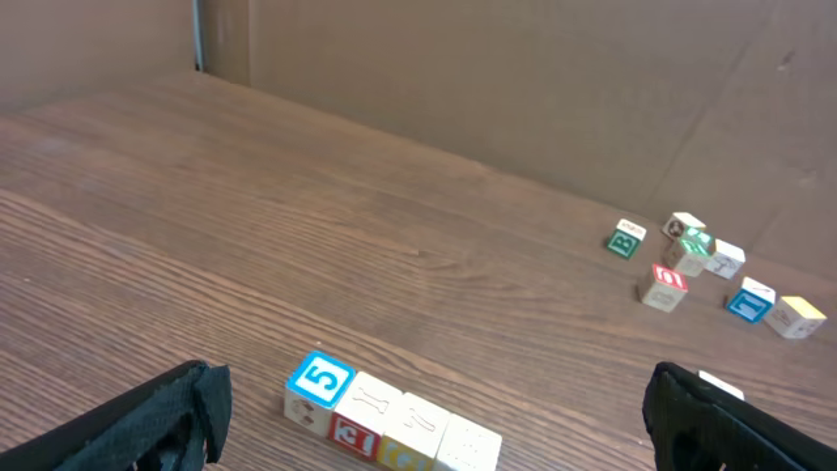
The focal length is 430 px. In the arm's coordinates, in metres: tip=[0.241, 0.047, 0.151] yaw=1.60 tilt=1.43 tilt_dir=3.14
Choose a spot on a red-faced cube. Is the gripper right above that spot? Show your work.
Red-faced cube: pixel (370, 398)
Going straight down, the gripper lands: below the picture
Gap right in the picture ≈ 0.004 m
Gap up in the picture ≈ 0.086 m
Picture right, in the arm's axes = (cos(yaw), sin(yaw)) = (cos(1.60), sin(1.60)) = (-0.029, 1.000)
Picture up, in the arm's axes = (-sin(yaw), cos(yaw)) = (-1.000, -0.029)
Move = gap right × picture right + gap up × picture up = 0.004 × (-0.029, 1.000) + 0.086 × (-1.000, -0.029) = (-0.086, 0.002) m
Target = tip + move = (0.241, 0.047) + (-0.086, 0.002) = (0.155, 0.049) m
Length of the move = √((-0.086)² + 0.002²) = 0.086 m
Lined up (within 0.02 m)? 0.086 ≥ 0.02, so no
